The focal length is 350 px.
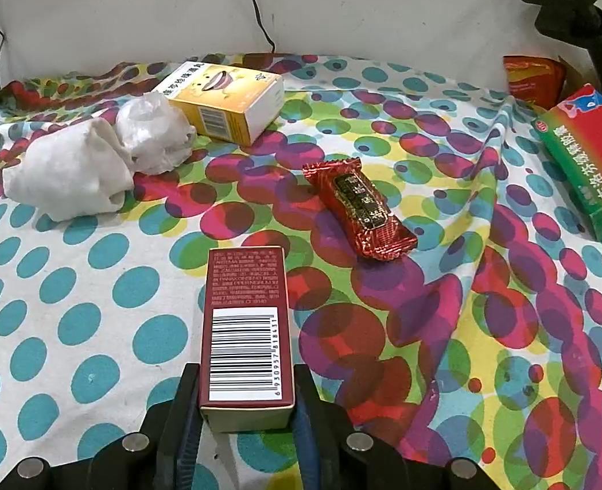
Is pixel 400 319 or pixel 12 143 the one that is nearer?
pixel 400 319

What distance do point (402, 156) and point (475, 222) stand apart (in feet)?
0.271

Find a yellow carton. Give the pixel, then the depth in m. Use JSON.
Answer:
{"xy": [226, 99], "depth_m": 0.213}

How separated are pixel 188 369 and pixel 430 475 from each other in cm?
7.9

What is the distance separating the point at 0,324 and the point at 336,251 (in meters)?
0.185

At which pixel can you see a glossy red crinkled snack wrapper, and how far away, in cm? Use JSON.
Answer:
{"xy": [358, 211], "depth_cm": 16.0}

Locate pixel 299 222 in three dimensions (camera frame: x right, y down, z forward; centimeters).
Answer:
(0.0, -1.1, 18.0)

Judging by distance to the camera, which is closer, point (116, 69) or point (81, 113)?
point (81, 113)

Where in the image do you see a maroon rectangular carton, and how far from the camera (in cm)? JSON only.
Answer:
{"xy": [247, 332], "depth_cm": 10.8}

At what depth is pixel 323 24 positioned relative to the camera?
0.301 metres

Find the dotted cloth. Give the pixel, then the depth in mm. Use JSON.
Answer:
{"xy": [28, 355], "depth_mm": 128}

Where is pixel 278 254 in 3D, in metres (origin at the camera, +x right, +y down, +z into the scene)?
(-0.008, 0.003, 0.129)

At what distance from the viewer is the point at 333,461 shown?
7.0 cm

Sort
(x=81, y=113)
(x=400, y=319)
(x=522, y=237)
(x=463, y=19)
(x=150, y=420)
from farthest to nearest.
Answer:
(x=81, y=113), (x=463, y=19), (x=522, y=237), (x=400, y=319), (x=150, y=420)

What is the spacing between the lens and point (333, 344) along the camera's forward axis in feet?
0.444

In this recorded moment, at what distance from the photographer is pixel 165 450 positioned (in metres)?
0.068

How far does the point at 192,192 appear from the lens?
0.650ft

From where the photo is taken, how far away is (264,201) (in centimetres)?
19.1

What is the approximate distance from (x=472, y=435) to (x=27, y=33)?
581mm

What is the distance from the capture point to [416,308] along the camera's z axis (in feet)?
0.457

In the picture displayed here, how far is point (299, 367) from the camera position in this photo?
0.360 feet
